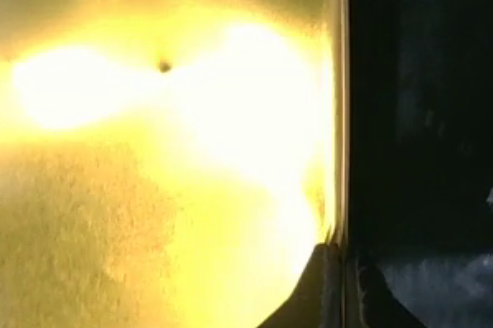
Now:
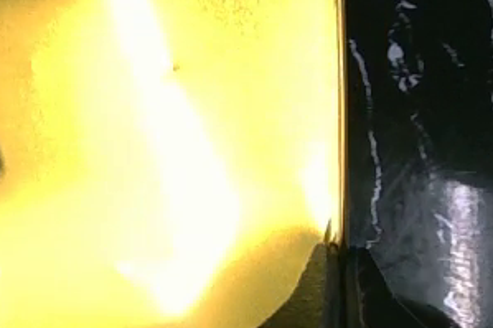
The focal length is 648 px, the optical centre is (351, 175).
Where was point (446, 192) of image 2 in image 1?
out of view
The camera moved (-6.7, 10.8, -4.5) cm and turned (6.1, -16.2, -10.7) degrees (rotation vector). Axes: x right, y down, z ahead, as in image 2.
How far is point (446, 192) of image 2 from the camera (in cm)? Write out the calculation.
Match in image 1: out of view, so can't triangulate
Depth by eye ≈ 25.6 cm
